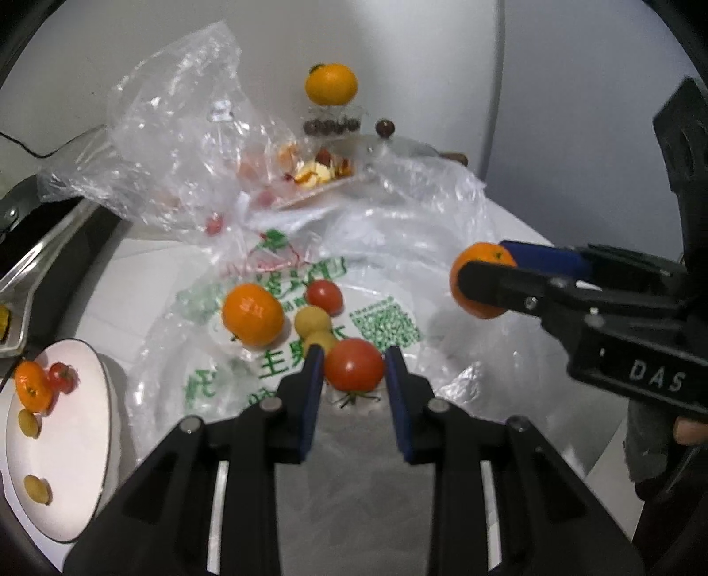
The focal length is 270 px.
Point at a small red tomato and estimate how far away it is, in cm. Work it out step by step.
Location: (323, 294)
Endpoints: (308, 286), (343, 305)
Size in pixels = √((343 − 308)² + (305 − 286)²) = 40 px
Physical size ≈ 2.9 cm
Depth = focal length × physical size / size in pixels = 270 × 2.9 / 40 = 19.6 cm
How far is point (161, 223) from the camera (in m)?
0.278
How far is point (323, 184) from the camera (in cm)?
22.5
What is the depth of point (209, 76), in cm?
21.1
